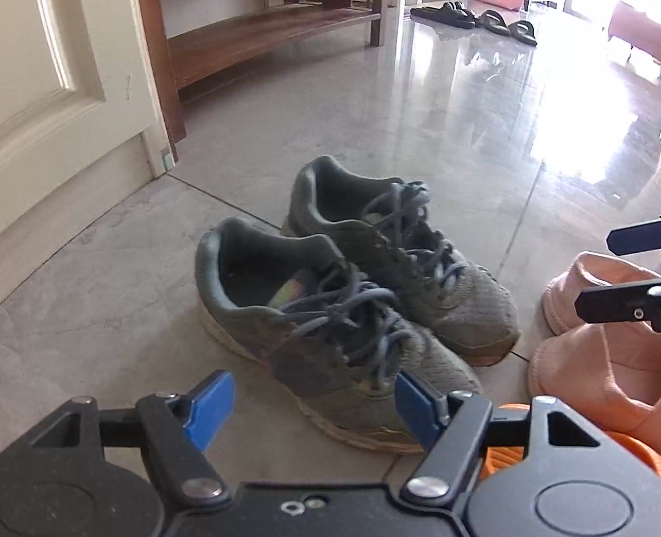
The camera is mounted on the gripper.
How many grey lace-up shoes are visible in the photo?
Two shoes
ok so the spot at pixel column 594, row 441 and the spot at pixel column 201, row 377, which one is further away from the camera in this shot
the spot at pixel column 201, row 377
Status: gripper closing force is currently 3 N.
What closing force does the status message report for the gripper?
3 N
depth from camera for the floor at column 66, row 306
12.3 in
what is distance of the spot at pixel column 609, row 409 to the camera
8.6 in
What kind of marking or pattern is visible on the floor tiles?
Faint marble-like veining
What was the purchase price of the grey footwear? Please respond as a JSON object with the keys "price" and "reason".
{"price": null, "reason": "The purchase price cannot be determined from the photo."}
